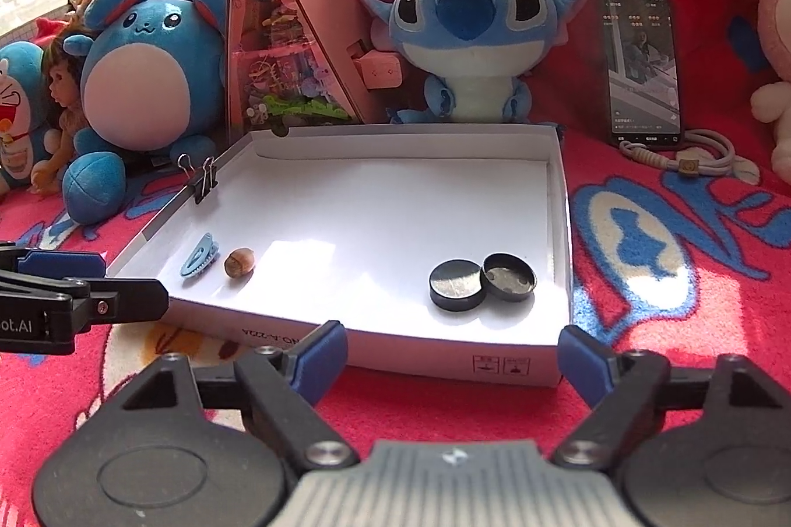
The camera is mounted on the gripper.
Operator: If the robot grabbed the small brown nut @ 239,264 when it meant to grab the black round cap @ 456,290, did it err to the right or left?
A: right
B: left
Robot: B
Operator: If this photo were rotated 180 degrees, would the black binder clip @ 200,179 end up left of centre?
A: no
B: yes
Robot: A
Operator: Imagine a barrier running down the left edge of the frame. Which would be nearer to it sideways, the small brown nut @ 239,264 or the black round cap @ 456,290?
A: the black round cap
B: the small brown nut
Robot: B
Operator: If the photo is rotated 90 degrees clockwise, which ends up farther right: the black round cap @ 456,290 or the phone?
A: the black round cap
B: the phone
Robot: B
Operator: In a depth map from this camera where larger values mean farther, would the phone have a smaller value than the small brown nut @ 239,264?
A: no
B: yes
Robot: A
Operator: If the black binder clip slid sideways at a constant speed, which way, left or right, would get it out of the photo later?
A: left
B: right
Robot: B
